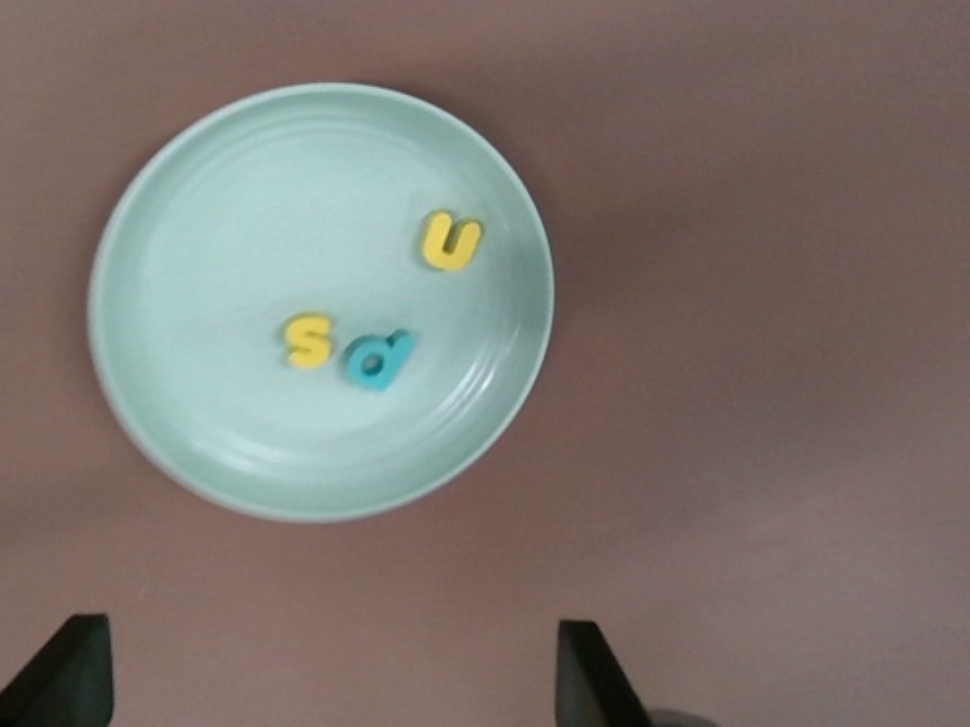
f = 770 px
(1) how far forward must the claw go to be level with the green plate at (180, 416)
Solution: The green plate at (180, 416): 188 mm.
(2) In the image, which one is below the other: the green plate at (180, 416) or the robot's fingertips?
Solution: In the image, the robot's fingertips are below the green plate at (180, 416).
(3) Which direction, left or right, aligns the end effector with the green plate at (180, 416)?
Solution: I'd say left.
